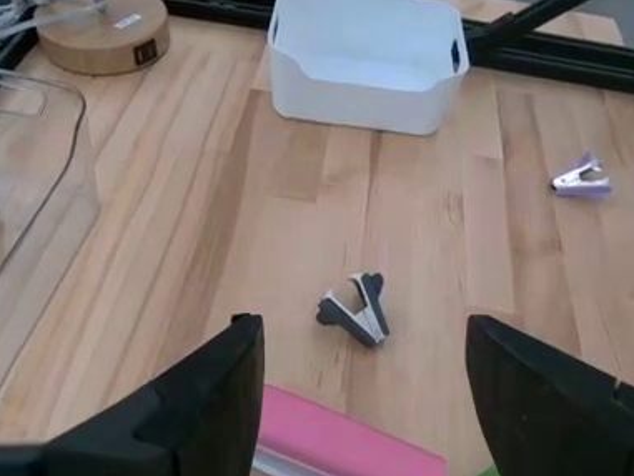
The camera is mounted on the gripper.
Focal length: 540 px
Query: Do you think the spot at (358,233) or the spot at (584,373) is closer to the camera?
A. the spot at (584,373)
B. the spot at (358,233)
Result: A.
Query: how far past the spot at (248,255) is the spot at (62,0), depth-wise
A. 228mm
B. 152mm
C. 102mm
D. 343mm
Result: B.
Query: As seen in the photo, which lies farther from the camera: the spot at (623,282) or the spot at (385,29)?
A. the spot at (623,282)
B. the spot at (385,29)
Result: B.
Query: Estimate the distance from the camera to the spot at (471,185).
A. 2641mm
B. 1551mm
C. 535mm
D. 911mm
Result: C.
